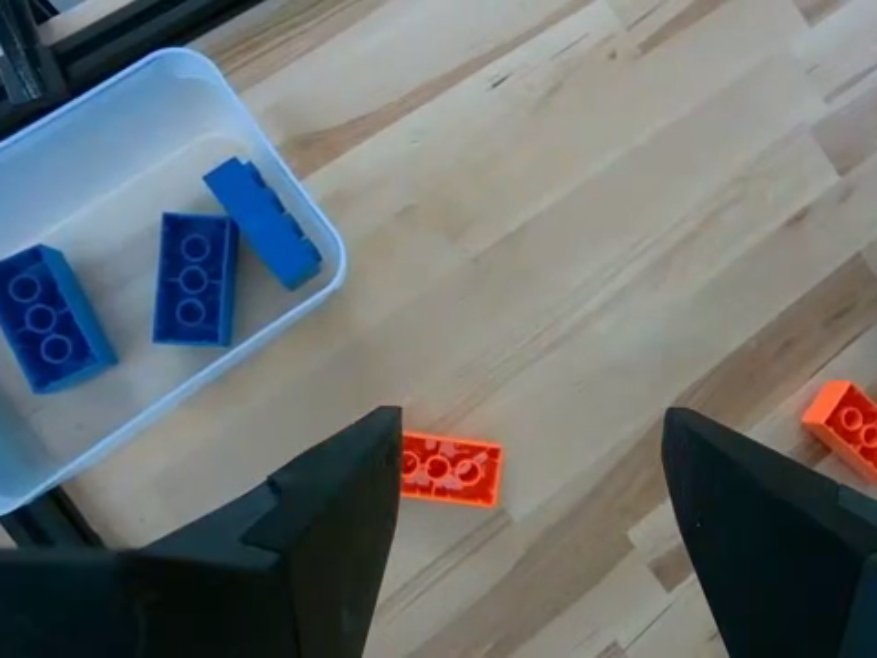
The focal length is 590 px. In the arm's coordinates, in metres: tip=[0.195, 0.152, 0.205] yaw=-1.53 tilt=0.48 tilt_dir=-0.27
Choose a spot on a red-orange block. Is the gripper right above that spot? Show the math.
Red-orange block: at (452, 466)
Where the gripper would land: (448, 410)
Error right in the picture: about 0.000 m
Error up in the picture: about -0.028 m
Picture right, in the arm's axes = (cos(yaw), sin(yaw)) = (cos(-1.53), sin(-1.53)) = (0.041, -0.999)
Picture up, in the arm's axes = (-sin(yaw), cos(yaw)) = (0.999, 0.041)
Move = error right * picture right + error up * picture up = 0.000 * (0.041, -0.999) + (-0.028) * (0.999, 0.041) = (-0.028, -0.001) m
Goal = tip + move = (0.195, 0.152) + (-0.028, -0.001) = (0.167, 0.151) m
Distance to move = sqrt((-0.028)^2 + (-0.001)^2) = 0.028 m
Lined up (within 0.02 m)? 0.028 >= 0.02, so no
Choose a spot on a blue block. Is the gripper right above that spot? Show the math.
Blue block: at (30, 284)
Where the gripper would land: (448, 410)
Error right in the picture: about -0.202 m
Error up in the picture: about 0.062 m
Picture right, in the arm's axes = (cos(yaw), sin(yaw)) = (cos(-1.53), sin(-1.53)) = (0.041, -0.999)
Picture up, in the arm's axes = (-sin(yaw), cos(yaw)) = (0.999, 0.041)
Move = error right * picture right + error up * picture up = -0.202 * (0.041, -0.999) + 0.062 * (0.999, 0.041) = (0.054, 0.204) m
Goal = tip + move = (0.195, 0.152) + (0.054, 0.204) = (0.249, 0.356) m
Distance to move = sqrt(0.054^2 + 0.204^2) = 0.211 m
Lined up (within 0.02 m)? 0.211 >= 0.02, so no
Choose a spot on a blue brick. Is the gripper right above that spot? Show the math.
Blue brick: at (200, 236)
Where the gripper would land: (448, 410)
Error right in the picture: about -0.124 m
Error up in the picture: about 0.086 m
Picture right, in the arm's axes = (cos(yaw), sin(yaw)) = (cos(-1.53), sin(-1.53)) = (0.041, -0.999)
Picture up, in the arm's axes = (-sin(yaw), cos(yaw)) = (0.999, 0.041)
Move = error right * picture right + error up * picture up = -0.124 * (0.041, -0.999) + 0.086 * (0.999, 0.041) = (0.081, 0.127) m
Goal = tip + move = (0.195, 0.152) + (0.081, 0.127) = (0.276, 0.279) m
Distance to move = sqrt(0.081^2 + 0.127^2) = 0.151 m
Lined up (within 0.02 m)? 0.151 >= 0.02, so no
